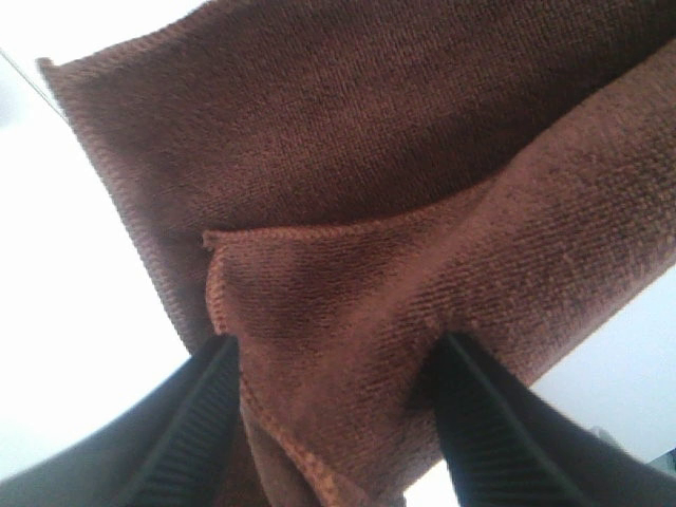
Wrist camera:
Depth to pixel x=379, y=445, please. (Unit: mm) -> 117
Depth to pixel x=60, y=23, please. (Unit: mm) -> 624
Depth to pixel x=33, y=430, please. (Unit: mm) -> 317
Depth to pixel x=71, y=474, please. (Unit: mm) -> 66
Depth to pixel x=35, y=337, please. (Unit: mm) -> 358
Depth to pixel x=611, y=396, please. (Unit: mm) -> 661
